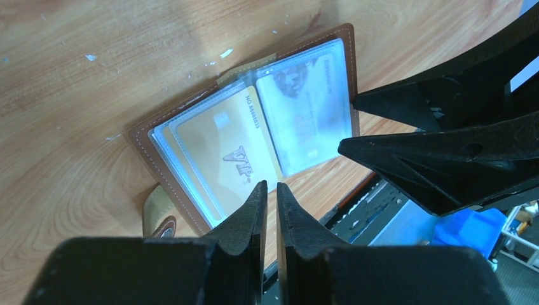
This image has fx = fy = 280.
sideways offset of the card holder at 141,133 from fingertips - 7 cm to the left.
the card holder at 141,133 forward separation from the jaw tips along the tool axis - 2 cm.
